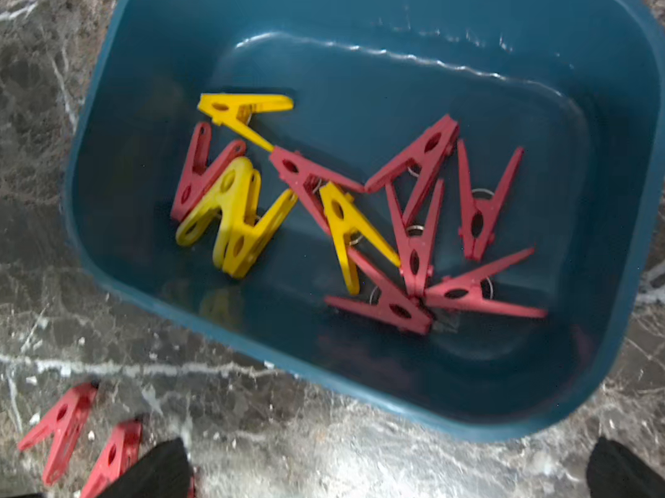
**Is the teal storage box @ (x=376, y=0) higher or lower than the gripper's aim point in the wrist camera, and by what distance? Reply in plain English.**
Measured in the wrist cam image, the teal storage box's vertical distance from the end effector's aim line is 0.086 m up.

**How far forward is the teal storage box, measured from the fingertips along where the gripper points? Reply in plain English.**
Along where the gripper points, the separation between its tips and the teal storage box is 0.161 m.

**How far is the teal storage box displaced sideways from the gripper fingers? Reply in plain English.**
The side offset from the fingertips to the teal storage box works out to 0.006 m to the left.

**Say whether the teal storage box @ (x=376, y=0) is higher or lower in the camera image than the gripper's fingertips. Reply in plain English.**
In the camera image, the teal storage box @ (x=376, y=0) appears higher than the gripper's fingertips.

